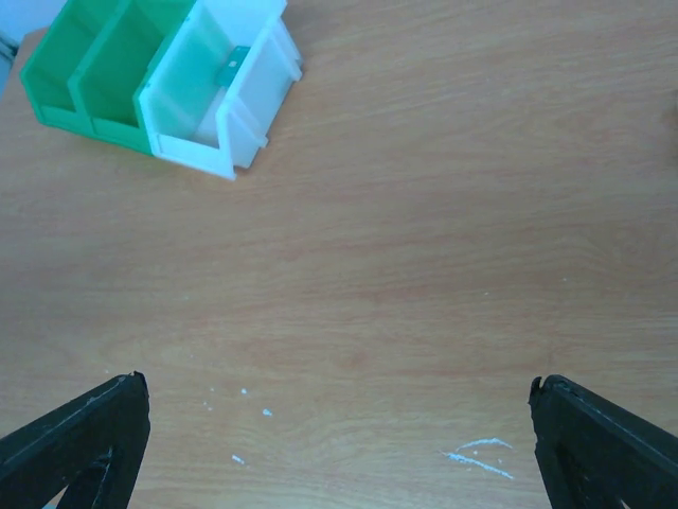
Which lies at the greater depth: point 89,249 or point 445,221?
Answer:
Point 89,249.
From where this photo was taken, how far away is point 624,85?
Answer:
0.347m.
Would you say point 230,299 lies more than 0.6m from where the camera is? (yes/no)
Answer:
No.
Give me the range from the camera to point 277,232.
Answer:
0.415m.
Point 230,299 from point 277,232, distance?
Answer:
0.080m.
